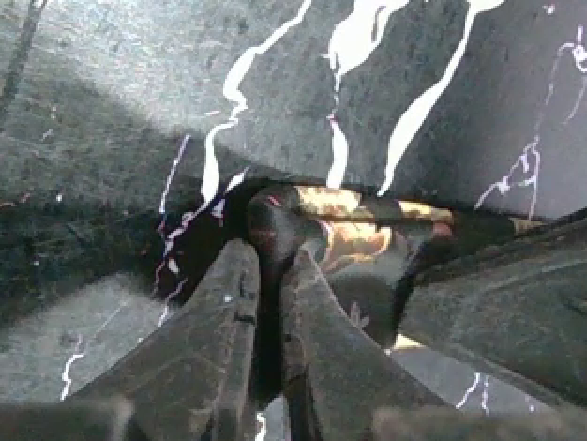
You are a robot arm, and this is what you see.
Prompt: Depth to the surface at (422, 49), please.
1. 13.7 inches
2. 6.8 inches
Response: 2

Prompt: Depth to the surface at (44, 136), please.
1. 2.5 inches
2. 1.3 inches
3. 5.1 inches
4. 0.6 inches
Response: 3

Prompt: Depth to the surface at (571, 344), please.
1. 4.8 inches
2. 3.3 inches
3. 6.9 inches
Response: 3

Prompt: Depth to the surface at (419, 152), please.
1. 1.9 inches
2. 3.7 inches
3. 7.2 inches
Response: 3

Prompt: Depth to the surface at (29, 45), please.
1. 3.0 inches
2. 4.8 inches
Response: 2

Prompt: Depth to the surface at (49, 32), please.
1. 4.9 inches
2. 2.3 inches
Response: 1

